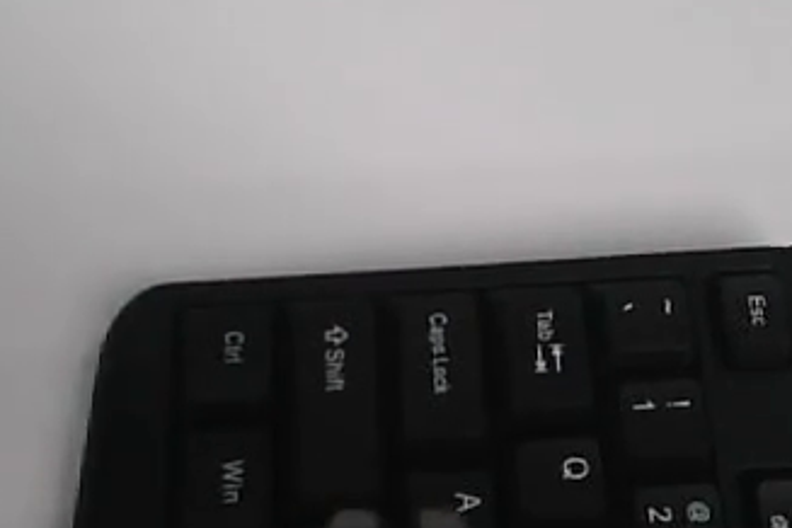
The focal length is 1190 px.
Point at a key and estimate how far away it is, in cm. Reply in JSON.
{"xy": [330, 333], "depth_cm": 21.6}
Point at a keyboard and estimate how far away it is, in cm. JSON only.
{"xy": [655, 434], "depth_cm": 20.5}
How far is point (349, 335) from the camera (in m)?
0.21
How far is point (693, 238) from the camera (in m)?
0.24
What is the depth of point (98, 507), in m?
0.21
